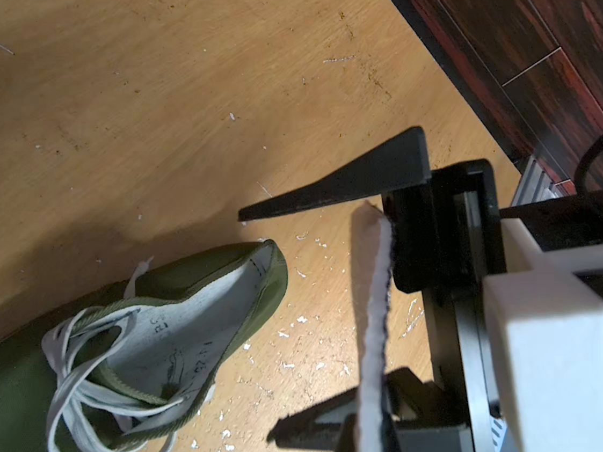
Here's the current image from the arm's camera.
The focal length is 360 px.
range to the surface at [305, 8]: 49.7 centimeters
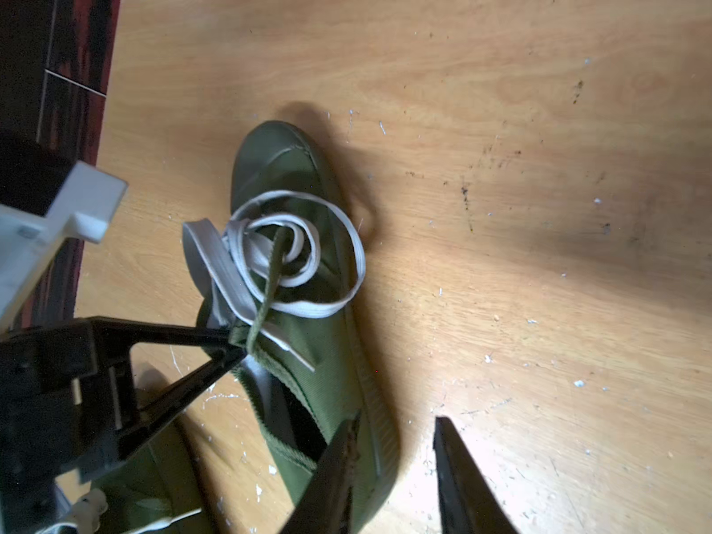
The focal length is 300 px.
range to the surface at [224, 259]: 16.5 centimeters
